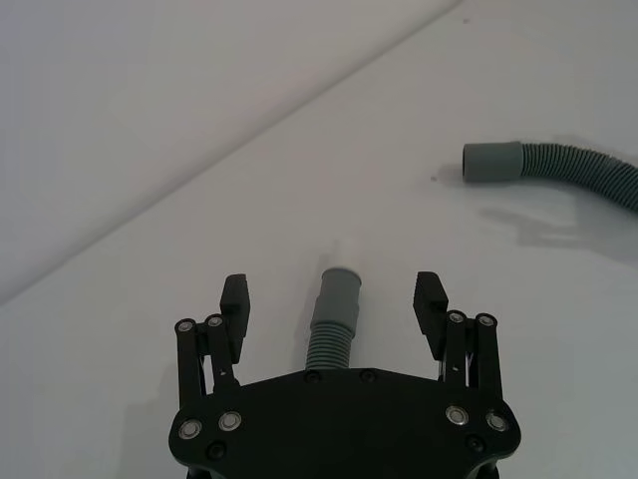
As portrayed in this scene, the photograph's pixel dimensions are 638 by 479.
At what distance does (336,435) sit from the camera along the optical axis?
89 millimetres

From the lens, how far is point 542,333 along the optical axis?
216 millimetres

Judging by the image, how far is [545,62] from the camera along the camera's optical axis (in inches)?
16.35

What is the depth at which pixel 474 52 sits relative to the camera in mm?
431

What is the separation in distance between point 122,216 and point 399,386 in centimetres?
26.0

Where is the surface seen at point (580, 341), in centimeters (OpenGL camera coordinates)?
(14.3, -5.5, -21.2)

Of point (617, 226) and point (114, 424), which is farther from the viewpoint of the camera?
point (617, 226)

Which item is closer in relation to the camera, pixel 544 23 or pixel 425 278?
pixel 425 278

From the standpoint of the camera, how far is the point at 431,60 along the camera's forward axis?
0.420 meters

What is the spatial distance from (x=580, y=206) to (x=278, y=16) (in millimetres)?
283

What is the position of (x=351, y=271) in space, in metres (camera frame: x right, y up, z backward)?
(0.020, -0.018, -0.234)

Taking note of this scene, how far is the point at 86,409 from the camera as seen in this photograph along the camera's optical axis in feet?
0.628

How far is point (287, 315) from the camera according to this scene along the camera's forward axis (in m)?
0.225

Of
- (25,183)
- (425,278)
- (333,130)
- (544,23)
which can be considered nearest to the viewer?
(425,278)

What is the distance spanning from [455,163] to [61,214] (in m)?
0.290

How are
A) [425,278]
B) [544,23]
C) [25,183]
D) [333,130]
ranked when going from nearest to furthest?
[425,278] → [25,183] → [333,130] → [544,23]

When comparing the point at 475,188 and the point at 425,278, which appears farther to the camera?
the point at 475,188

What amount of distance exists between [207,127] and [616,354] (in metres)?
0.317

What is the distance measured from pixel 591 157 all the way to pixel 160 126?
313 millimetres

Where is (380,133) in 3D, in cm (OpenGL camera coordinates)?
(5.3, 9.2, -33.5)

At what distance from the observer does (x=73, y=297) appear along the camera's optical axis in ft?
0.765

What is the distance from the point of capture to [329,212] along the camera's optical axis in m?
0.275

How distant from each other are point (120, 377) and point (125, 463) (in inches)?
1.66
